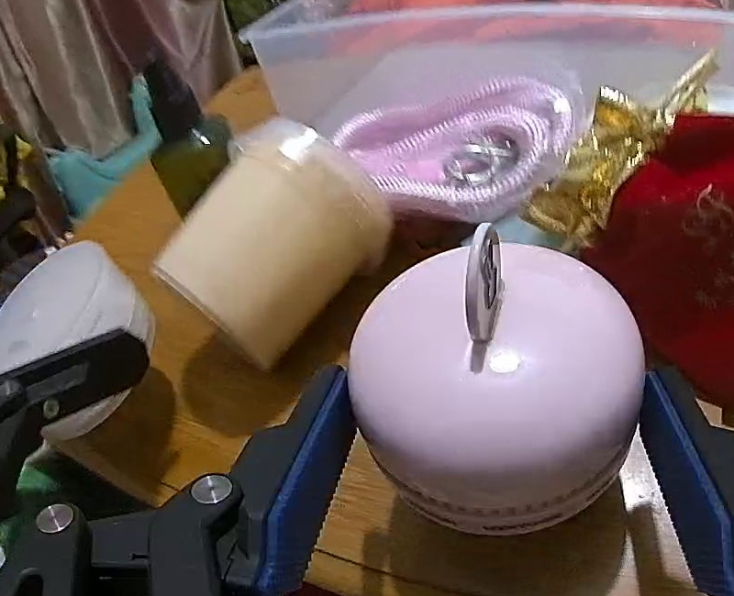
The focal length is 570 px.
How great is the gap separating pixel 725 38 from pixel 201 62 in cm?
204.7

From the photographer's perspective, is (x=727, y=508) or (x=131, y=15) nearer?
(x=727, y=508)

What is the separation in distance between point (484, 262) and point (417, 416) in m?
0.029

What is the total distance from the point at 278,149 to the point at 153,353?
107 millimetres

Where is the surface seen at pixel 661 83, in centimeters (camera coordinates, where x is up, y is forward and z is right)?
(8.4, 18.8, 11.3)

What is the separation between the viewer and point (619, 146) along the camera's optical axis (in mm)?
143

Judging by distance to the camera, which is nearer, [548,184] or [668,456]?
[668,456]

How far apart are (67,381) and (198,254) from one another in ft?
0.188

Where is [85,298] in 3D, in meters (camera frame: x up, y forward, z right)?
(-0.002, 0.160, -0.087)

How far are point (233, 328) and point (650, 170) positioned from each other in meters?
0.129

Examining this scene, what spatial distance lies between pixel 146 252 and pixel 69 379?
155mm

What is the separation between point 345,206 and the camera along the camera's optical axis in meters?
0.180

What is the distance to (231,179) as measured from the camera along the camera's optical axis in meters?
0.184

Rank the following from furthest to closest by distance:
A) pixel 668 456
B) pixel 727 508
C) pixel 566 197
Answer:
pixel 566 197 → pixel 668 456 → pixel 727 508

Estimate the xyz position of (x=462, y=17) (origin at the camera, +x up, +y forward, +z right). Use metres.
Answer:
(0.113, 0.208, 0.035)

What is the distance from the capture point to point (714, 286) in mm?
130

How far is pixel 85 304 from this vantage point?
15.9cm

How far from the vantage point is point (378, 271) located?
0.223 meters

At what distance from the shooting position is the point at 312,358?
0.664 ft

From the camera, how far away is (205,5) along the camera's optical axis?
5.928 ft

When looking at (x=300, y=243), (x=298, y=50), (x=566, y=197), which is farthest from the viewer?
(x=298, y=50)

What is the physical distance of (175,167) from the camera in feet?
0.777

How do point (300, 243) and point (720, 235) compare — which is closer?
point (720, 235)
